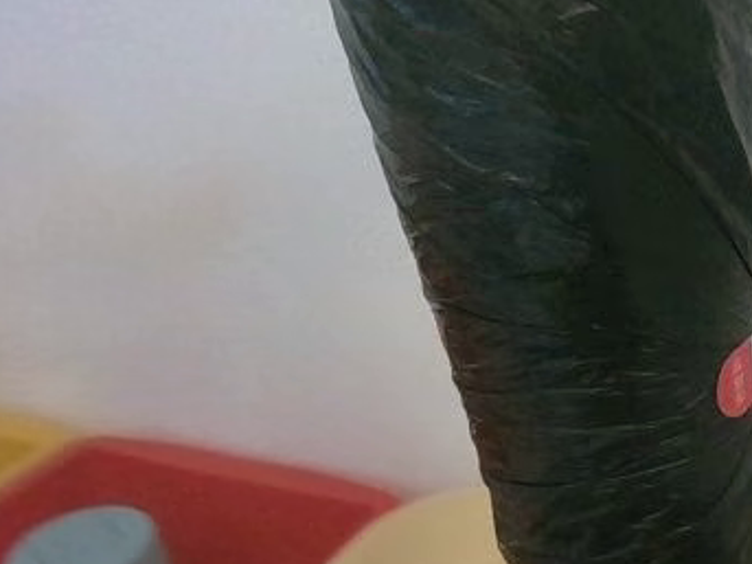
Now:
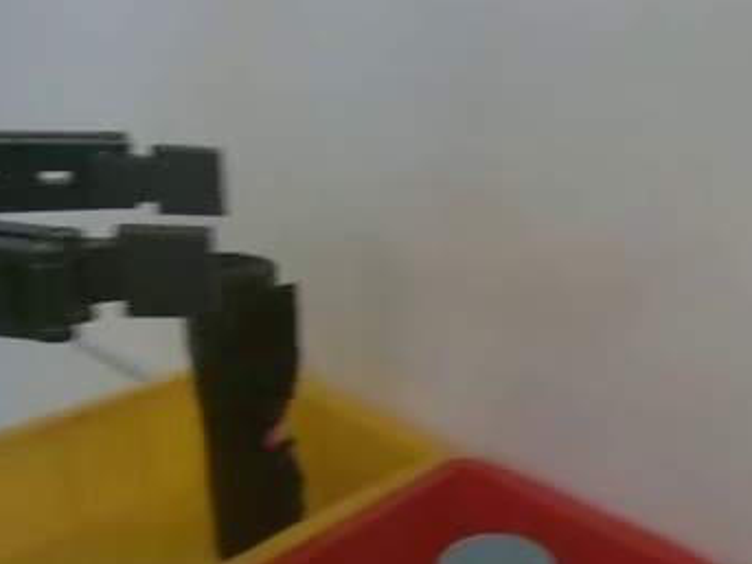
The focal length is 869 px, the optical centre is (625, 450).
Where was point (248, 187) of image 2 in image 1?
out of view
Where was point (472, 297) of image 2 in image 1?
[28, 254]
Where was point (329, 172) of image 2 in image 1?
out of view
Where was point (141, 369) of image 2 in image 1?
out of view
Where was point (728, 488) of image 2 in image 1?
[353, 396]
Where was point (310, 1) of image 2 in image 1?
out of view
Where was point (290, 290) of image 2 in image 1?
out of view
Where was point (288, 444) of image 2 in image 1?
out of view
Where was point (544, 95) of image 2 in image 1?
out of view
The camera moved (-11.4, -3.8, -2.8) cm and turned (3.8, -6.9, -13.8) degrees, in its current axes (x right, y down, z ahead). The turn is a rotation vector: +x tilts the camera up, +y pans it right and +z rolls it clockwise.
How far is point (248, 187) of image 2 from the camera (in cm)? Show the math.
In image 1: out of view, so can't triangulate
Depth by eye ≈ 49.5 cm
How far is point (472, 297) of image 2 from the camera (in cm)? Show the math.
In image 1: (28, 254)
Lens distortion: too large to triangulate
Depth by eye ≈ 44.4 cm
